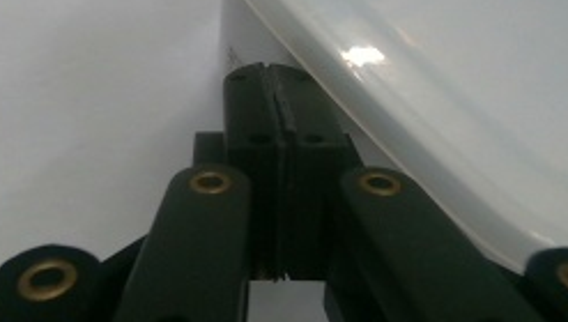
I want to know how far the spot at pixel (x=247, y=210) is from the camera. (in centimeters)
7.2
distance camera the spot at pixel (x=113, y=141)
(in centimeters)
14.4
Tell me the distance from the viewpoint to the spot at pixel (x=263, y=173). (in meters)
0.086
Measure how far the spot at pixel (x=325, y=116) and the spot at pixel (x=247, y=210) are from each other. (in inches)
1.3
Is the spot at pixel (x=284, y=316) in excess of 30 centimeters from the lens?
no
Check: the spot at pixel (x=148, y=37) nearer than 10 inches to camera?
yes
